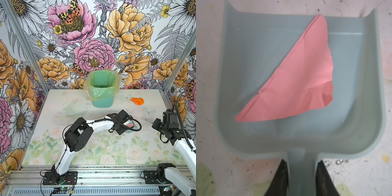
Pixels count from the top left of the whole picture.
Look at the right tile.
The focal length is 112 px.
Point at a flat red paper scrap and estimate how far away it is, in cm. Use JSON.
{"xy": [297, 82], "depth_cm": 10.1}
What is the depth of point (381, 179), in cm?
10.9
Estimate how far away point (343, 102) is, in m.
0.104
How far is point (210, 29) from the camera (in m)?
0.113
